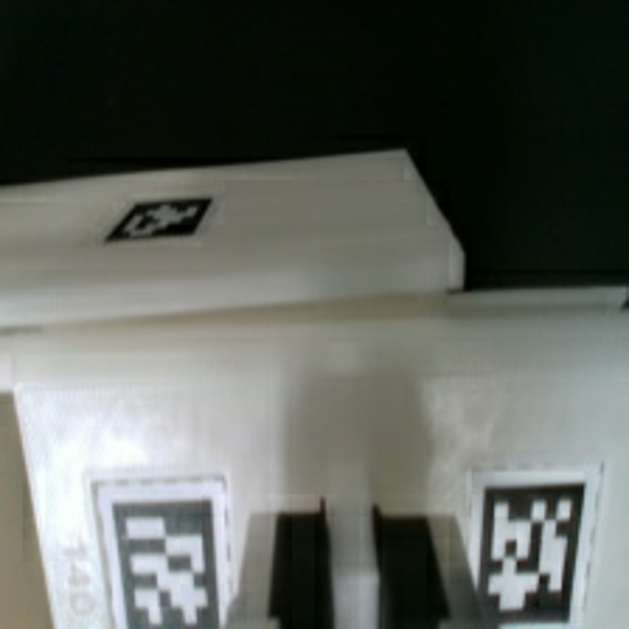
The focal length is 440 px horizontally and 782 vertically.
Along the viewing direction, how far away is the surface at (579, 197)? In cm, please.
approx. 13.5 cm
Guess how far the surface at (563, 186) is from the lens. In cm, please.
approx. 13.4 cm
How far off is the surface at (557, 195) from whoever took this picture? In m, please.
approx. 0.135 m
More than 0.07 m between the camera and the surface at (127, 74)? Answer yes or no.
yes
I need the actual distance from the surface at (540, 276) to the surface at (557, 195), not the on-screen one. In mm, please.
approx. 15 mm
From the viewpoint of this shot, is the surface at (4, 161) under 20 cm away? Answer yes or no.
yes
